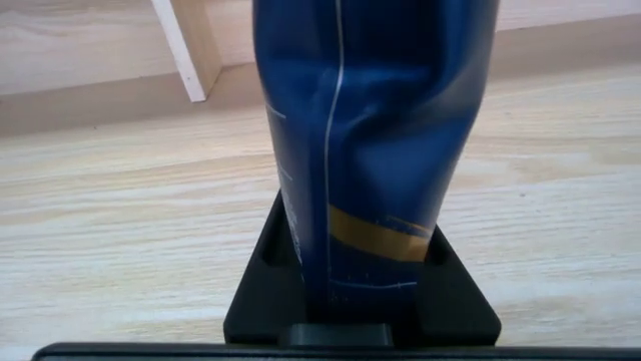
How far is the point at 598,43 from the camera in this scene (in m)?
0.347

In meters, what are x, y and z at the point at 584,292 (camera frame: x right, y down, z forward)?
(0.133, 0.055, 0.159)

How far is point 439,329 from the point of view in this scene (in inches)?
2.56

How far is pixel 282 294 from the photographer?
7.3cm

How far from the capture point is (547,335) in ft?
0.483

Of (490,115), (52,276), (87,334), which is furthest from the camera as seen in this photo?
(490,115)

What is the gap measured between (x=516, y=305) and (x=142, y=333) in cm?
19.1

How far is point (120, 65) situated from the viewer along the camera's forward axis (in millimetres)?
453

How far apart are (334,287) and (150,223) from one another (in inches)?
8.14

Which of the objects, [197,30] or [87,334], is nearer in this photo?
[87,334]

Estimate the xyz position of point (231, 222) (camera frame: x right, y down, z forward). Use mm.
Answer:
(-58, 27, 221)

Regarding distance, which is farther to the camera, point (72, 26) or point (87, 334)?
point (72, 26)

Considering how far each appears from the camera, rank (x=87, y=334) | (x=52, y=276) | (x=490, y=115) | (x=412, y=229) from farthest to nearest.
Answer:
(x=490, y=115), (x=52, y=276), (x=87, y=334), (x=412, y=229)

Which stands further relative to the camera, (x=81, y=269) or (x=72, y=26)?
(x=72, y=26)

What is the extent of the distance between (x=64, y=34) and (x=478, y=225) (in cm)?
53.8

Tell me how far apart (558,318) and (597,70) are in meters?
0.281

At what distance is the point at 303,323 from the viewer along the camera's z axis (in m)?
0.065

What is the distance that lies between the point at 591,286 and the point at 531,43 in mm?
312

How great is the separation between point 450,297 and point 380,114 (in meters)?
0.048

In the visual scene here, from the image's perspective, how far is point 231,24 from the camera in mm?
402

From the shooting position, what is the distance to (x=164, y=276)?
19.5 cm

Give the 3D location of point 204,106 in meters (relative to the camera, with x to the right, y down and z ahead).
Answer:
(-0.123, -0.082, 0.356)

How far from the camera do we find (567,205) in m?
0.200
